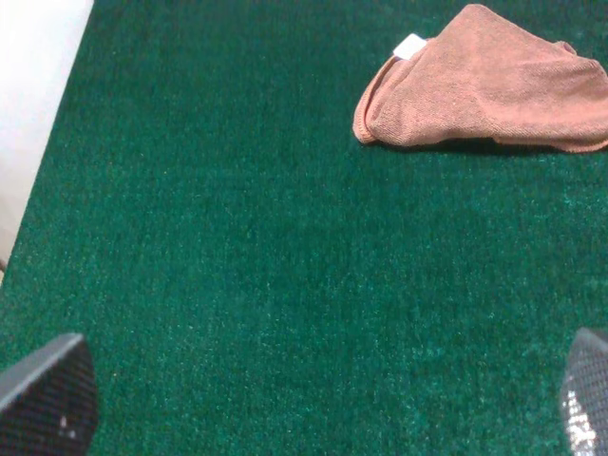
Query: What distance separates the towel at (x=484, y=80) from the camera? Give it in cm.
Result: roughly 45.9 centimeters
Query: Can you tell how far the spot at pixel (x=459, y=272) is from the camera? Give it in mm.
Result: roughly 406 millimeters
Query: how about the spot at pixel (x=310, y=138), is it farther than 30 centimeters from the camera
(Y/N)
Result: Y
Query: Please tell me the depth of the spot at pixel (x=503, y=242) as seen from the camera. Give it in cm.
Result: roughly 41.8 centimeters
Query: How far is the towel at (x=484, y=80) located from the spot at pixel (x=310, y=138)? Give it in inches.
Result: roughly 5.7 inches
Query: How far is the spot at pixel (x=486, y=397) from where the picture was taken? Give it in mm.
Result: roughly 359 millimeters
